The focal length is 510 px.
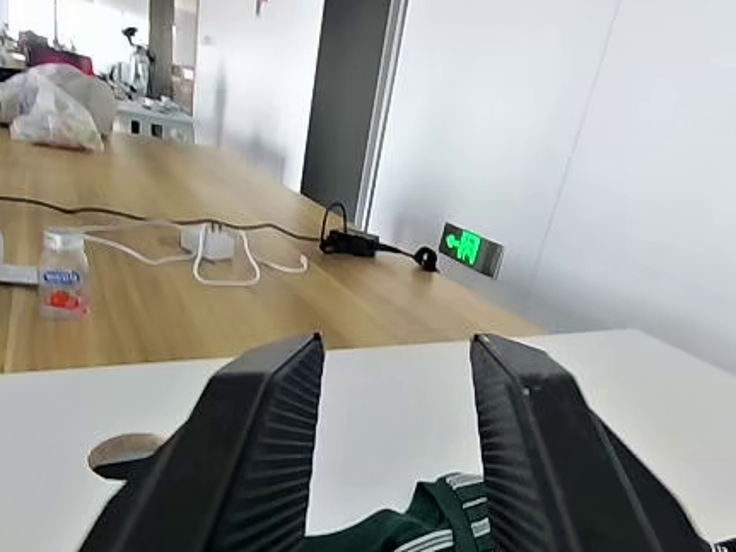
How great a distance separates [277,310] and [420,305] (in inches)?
8.51

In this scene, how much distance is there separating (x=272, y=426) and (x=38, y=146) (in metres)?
1.42

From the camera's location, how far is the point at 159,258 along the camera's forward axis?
0.71m

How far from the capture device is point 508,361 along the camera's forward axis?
7.5cm

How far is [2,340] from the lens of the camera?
1.483 feet

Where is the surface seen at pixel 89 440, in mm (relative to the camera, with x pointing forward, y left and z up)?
(348, 181, -108)

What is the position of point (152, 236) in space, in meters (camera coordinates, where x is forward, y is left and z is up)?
(0.793, 0.311, 0.055)

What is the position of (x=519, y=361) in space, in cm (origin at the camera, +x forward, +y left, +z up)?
(7.5, -2.3, -1.3)

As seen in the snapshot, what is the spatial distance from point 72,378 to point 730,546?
0.46 meters

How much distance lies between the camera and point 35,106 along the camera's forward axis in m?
1.31

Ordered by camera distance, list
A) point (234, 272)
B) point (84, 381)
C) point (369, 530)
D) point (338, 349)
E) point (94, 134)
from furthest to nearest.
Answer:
point (94, 134)
point (234, 272)
point (338, 349)
point (84, 381)
point (369, 530)

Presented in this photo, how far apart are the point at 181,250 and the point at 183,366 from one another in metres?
0.34

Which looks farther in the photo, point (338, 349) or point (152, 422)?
point (338, 349)

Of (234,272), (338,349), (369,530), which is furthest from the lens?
(234,272)

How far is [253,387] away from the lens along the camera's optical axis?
7.2cm

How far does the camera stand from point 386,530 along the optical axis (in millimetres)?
297

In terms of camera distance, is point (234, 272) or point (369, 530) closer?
point (369, 530)

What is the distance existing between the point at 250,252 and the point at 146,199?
29.5 cm

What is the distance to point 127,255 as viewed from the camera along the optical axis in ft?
2.29

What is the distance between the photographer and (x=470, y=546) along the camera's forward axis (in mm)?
300

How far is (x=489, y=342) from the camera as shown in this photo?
86mm

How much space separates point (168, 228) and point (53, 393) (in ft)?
1.60

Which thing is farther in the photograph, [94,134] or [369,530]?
[94,134]
